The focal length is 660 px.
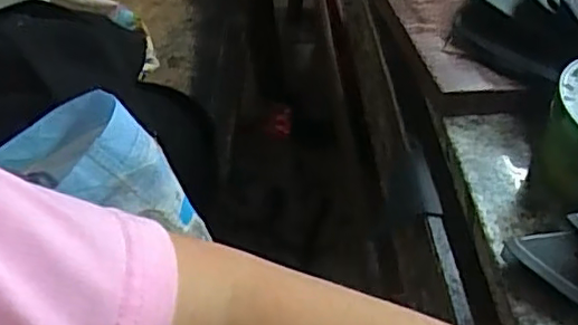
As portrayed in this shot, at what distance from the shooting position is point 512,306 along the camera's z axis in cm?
32.5

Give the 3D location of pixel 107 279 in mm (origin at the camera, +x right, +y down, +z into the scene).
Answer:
(-60, 39, 227)

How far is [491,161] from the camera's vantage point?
40.3 centimetres

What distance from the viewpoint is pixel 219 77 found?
937 millimetres

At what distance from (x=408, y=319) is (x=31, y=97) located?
0.43 meters

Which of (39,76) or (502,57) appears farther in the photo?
(39,76)

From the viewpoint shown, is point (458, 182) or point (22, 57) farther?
point (22, 57)

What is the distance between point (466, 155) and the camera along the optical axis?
0.41m

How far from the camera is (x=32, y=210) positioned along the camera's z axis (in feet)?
0.74

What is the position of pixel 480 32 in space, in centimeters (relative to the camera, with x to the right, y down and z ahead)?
(13.5, -9.1, 45.3)

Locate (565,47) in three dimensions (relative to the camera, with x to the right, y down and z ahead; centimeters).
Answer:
(17.9, -7.5, 41.2)

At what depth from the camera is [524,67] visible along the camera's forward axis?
0.42m

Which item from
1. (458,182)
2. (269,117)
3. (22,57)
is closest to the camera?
(458,182)

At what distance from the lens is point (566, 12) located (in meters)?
0.42

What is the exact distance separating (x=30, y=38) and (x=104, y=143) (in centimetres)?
26.3

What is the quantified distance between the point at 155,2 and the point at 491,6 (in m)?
0.75

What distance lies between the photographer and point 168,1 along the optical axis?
3.520ft

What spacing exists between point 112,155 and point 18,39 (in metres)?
0.27

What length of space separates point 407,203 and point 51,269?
9.60 inches

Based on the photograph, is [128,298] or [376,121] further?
[376,121]

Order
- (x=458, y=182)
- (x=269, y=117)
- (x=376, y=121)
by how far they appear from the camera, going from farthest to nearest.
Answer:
(x=269, y=117) > (x=376, y=121) > (x=458, y=182)

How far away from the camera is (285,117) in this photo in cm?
159.4

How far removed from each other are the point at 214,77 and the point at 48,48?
324 millimetres
